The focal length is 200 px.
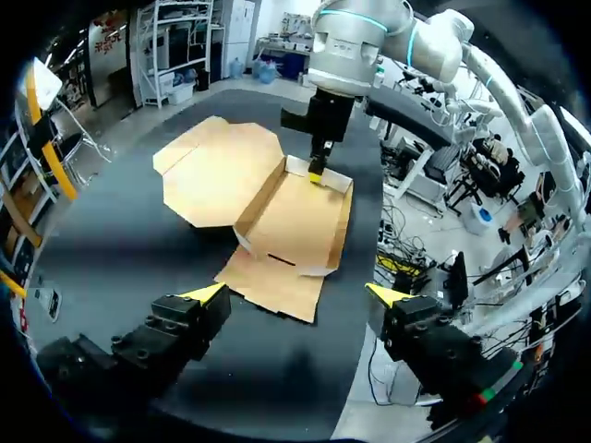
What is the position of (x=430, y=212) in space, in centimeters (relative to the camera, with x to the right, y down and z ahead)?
(140.9, -4.0, 171.2)

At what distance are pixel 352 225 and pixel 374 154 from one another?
0.312 m

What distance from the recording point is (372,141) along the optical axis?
1.962 feet

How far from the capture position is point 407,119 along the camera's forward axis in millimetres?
1055

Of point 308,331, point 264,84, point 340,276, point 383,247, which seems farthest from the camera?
point 264,84

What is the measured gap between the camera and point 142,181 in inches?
12.45

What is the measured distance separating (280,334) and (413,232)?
5.364 ft

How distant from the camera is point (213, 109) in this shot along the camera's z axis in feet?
1.808

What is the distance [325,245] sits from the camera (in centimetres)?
31.2

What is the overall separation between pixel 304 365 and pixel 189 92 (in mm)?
3364

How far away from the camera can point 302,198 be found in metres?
0.366

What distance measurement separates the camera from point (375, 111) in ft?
3.601

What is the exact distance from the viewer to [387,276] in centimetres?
105.4

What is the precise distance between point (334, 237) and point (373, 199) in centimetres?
15.5

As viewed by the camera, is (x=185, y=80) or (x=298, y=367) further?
(x=185, y=80)

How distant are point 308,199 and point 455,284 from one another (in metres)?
0.958

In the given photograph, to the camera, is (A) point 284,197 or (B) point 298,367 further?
(A) point 284,197

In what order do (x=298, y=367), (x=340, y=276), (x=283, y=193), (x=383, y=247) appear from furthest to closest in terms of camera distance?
(x=383, y=247), (x=283, y=193), (x=340, y=276), (x=298, y=367)

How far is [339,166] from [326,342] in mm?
381

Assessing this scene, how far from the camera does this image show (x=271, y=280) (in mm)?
260

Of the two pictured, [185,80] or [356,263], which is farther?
[185,80]

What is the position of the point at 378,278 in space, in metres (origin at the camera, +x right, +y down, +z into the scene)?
(0.476, 0.364, 1.038)

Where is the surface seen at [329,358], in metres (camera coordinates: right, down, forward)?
(0.042, 0.189, 0.206)
